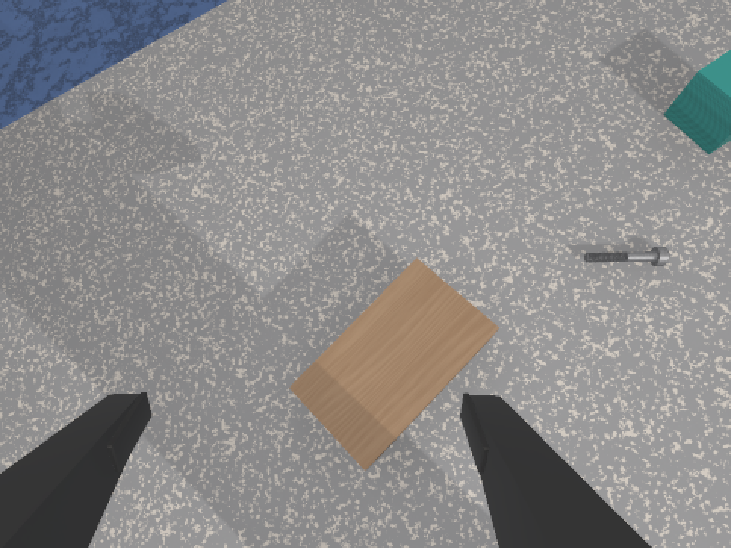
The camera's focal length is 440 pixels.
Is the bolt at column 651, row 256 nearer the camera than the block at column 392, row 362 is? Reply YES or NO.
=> NO.
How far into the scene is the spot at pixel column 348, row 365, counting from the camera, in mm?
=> The depth is 228 millimeters.
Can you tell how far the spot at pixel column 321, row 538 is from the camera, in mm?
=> Estimated at 241 millimeters.
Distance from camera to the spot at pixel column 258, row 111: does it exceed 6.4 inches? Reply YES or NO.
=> YES.
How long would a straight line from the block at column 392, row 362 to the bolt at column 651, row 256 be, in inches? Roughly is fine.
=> The distance is about 6 inches.
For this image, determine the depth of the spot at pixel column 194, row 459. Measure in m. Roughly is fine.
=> Close to 0.26 meters.
